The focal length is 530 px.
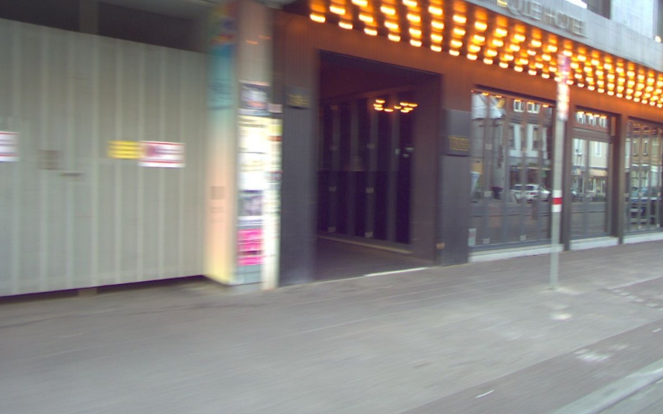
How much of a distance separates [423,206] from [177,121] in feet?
13.6

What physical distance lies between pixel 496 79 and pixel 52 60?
22.2 feet

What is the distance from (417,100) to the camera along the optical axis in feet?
29.3

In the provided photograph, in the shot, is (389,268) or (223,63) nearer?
(223,63)

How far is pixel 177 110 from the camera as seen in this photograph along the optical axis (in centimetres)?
684

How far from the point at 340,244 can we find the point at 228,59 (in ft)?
16.3

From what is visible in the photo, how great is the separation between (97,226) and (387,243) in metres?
5.10

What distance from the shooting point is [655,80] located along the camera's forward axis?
1013 centimetres

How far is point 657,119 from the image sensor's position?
13.2m

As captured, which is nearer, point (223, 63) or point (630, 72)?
point (223, 63)

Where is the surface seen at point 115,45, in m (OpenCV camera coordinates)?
(-2.49, -1.81, 6.39)

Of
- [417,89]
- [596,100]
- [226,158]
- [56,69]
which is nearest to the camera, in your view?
[56,69]

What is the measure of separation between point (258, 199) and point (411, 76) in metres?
3.88

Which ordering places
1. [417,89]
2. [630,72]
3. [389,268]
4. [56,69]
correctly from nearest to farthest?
[56,69] < [389,268] < [417,89] < [630,72]

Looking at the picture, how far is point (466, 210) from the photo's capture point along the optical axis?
8814 millimetres

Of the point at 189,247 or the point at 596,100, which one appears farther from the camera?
the point at 596,100

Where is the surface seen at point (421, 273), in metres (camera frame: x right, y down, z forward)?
(1.34, 0.95, 7.84)

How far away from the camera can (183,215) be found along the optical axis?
6.95m

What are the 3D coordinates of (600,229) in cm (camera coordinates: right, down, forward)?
(650, 53, 1233)

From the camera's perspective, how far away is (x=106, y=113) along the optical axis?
20.9 feet

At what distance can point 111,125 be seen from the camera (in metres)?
6.38

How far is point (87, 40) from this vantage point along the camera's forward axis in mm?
6211

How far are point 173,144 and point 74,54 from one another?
1.43 m
